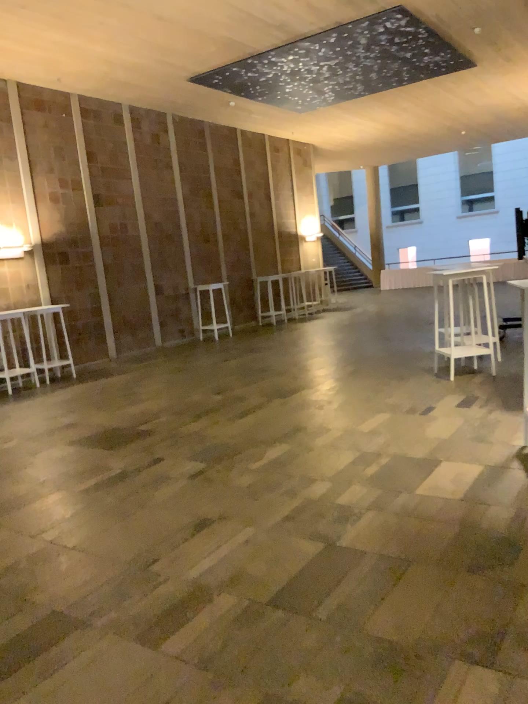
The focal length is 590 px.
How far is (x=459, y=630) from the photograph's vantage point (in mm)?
2277

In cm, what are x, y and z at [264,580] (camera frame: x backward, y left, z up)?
(-277, -1, -111)

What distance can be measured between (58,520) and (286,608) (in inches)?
71.7

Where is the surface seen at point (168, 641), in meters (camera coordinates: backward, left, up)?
(-2.39, 0.39, -1.20)

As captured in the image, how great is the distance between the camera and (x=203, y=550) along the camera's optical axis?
3.11 m

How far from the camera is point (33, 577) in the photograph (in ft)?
9.88

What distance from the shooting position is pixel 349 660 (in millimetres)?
2168

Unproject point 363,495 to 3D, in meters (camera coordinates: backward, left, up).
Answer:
(-3.61, -0.61, -0.92)

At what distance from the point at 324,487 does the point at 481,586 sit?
135 cm

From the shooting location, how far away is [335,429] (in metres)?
4.93

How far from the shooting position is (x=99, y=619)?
2586mm

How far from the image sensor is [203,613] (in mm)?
2555

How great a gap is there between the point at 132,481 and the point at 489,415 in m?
2.92

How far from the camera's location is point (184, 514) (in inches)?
141

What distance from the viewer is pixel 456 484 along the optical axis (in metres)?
3.62

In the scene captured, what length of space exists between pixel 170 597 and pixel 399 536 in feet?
3.93
